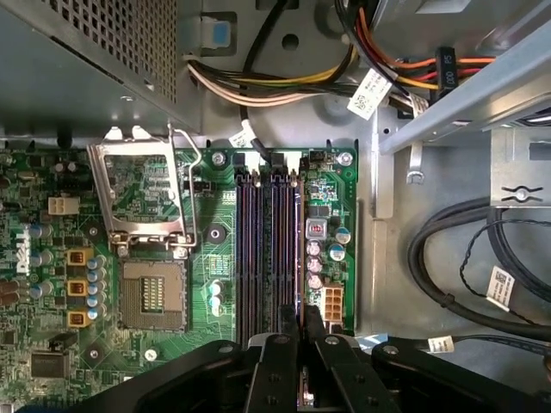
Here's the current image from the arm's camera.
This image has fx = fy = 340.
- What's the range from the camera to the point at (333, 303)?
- 7.2 in
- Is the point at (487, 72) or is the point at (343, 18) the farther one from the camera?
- the point at (343, 18)
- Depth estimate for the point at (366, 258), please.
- 7.9 in
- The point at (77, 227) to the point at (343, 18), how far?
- 7.2 in
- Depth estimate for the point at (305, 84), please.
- 7.5 in
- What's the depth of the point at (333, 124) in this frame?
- 7.9 in
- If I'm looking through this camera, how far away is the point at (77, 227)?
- 8.0 in
